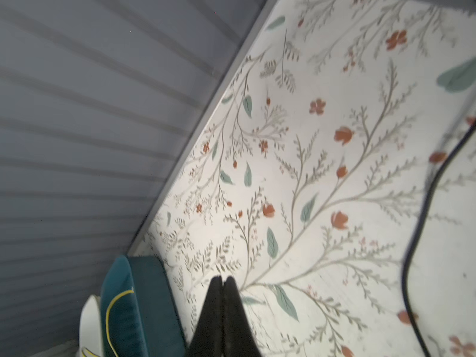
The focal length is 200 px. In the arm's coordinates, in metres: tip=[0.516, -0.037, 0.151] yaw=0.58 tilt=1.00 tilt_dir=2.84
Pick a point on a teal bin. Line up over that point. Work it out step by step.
Teal bin: pixel (145, 332)
Where the gripper would land: (322, 256)
Gap right in the picture ≈ -0.223 m
Gap up in the picture ≈ -0.105 m
Picture right, in the arm's axes = (cos(yaw), sin(yaw)) = (cos(0.58), sin(0.58)) = (0.836, 0.548)
Picture up, in the arm's axes = (-sin(yaw), cos(yaw)) = (-0.548, 0.836)
Move = gap right * picture right + gap up * picture up = -0.223 * (0.836, 0.548) + (-0.105) * (-0.548, 0.836) = (-0.129, -0.210) m
Target = tip + move = (0.516, -0.037) + (-0.129, -0.210) = (0.387, -0.247) m
Length of the move = sqrt((-0.129)^2 + (-0.210)^2) = 0.246 m
Already lined up (within 0.02 m)? 0.246 >= 0.02, so no
